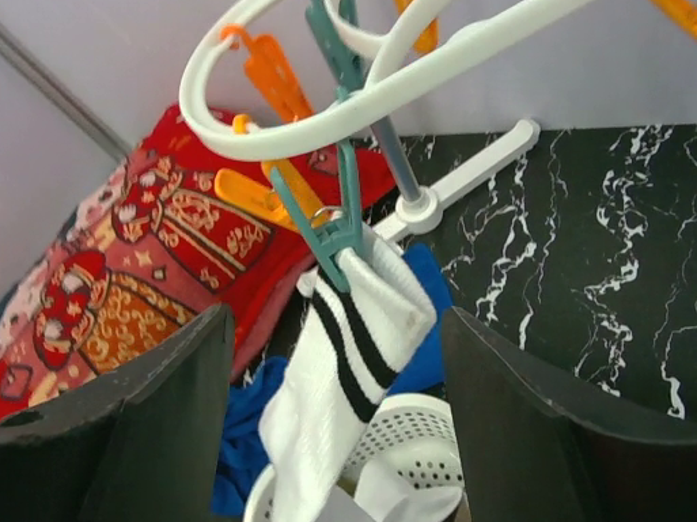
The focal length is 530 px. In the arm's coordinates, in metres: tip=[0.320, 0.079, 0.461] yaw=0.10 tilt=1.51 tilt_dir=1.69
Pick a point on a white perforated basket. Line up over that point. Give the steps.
White perforated basket: pixel (409, 434)
Going straight down, the gripper lands at: (386, 380)
Gap right in the image ≈ -0.086 m (as if seen from straight overhead; perspective puts the point's pixel right of the landing spot)
Gap up in the image ≈ 0.093 m (as if seen from straight overhead; perspective puts the point's pixel below the landing spot)
Image right, in the arm's axes = (cos(yaw), sin(yaw)) = (cos(0.10), sin(0.10)) = (0.995, 0.100)
Image up, in the arm's axes = (-sin(yaw), cos(yaw)) = (-0.100, 0.995)
Move = gap right × image right + gap up × image up = -0.086 × (0.995, 0.100) + 0.093 × (-0.100, 0.995) = (-0.095, 0.084) m
Goal = tip + move = (0.320, 0.079) + (-0.095, 0.084) = (0.225, 0.163) m
Length of the move = √((-0.095)² + 0.084²) = 0.127 m
Lined up to begin with (within 0.02 m)? 0.127 ≥ 0.02, so no
